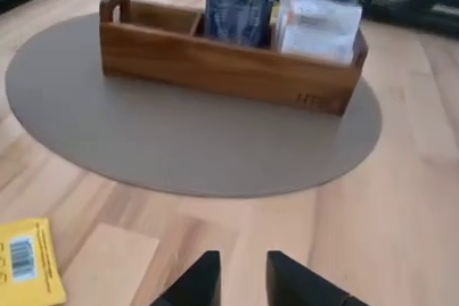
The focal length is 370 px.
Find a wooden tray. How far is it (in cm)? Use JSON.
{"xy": [154, 44], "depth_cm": 33.4}
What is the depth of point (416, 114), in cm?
38.7
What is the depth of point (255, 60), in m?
0.334
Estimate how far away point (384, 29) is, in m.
0.564
